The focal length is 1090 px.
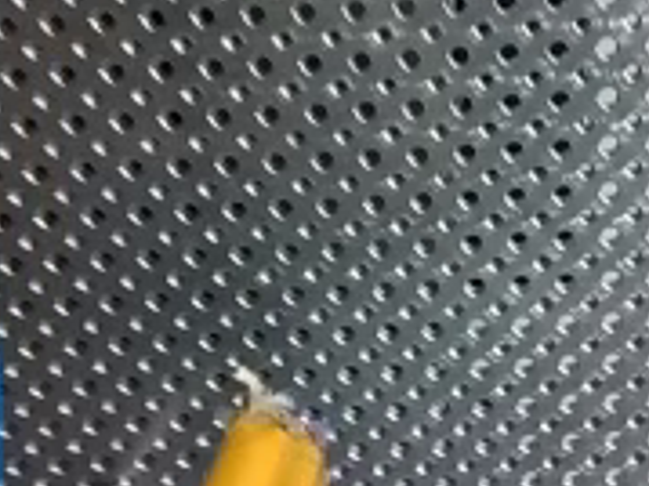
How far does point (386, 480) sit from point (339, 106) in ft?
0.590

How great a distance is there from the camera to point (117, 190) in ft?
1.591

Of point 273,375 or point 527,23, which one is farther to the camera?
point 273,375

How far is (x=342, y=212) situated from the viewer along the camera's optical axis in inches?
18.51

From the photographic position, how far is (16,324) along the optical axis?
51.2 centimetres

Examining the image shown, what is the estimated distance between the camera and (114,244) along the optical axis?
491 millimetres

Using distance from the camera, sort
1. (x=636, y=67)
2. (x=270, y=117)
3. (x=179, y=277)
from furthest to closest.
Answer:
(x=179, y=277) > (x=270, y=117) > (x=636, y=67)

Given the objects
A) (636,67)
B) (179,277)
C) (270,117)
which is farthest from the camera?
(179,277)

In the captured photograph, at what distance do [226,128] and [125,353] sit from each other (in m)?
0.117

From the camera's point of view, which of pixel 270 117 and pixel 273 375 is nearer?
pixel 270 117

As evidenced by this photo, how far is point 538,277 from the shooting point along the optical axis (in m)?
0.467

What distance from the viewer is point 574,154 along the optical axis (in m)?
0.446

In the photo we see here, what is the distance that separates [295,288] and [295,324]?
0.016 meters

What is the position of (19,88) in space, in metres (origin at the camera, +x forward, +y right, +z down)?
(0.473, -0.122, -0.062)

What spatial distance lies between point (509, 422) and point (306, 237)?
5.02 inches

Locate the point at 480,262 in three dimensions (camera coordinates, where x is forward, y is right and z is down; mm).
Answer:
(469, 67, 8)

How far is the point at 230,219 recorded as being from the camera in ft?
1.572

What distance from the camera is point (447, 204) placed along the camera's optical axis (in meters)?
0.462

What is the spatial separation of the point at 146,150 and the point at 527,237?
0.164 metres

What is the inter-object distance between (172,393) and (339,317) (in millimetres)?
87

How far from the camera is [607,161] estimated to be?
0.444 metres

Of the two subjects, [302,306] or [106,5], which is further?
[302,306]

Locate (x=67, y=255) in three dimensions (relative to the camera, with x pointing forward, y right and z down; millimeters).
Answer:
(496, -110, 6)
